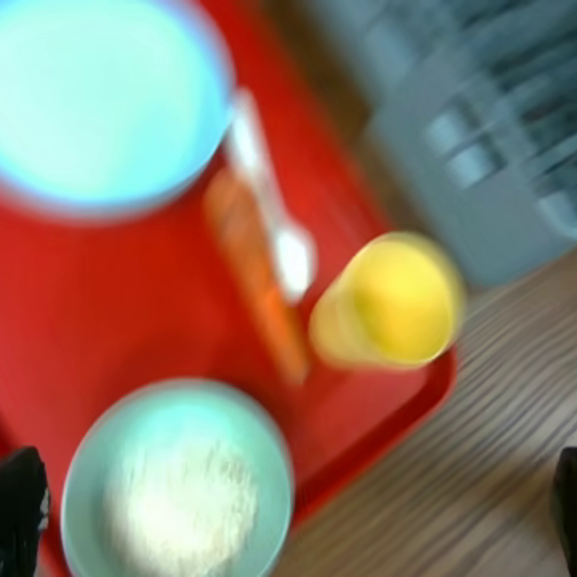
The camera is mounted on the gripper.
how far sideways is the red tray near (63, 313) from the tool tip
left by 14.8 cm

How far is the pale blue bowl near (194, 407) from where the fingertips are?
~22.6 cm

Please estimate how far the red tray near (63, 313) lies ahead of the gripper tips along its pointing axis.
~21.0 cm

